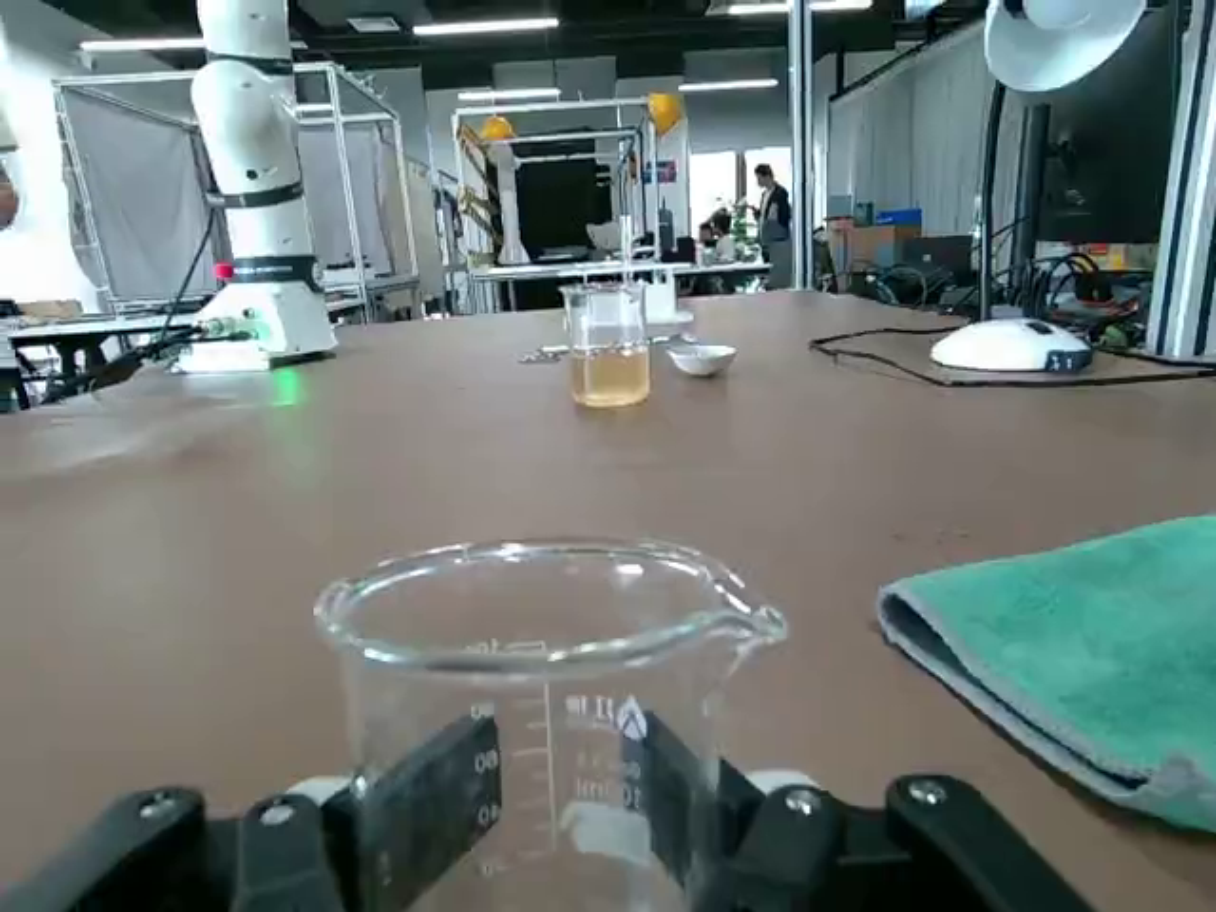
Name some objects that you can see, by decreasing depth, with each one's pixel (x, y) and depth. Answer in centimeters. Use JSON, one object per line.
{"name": "black monitor", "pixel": [1110, 132], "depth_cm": 114.6}
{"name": "small white bowl", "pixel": [694, 360], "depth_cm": 72.3}
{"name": "green cloth", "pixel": [1099, 658], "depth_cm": 20.4}

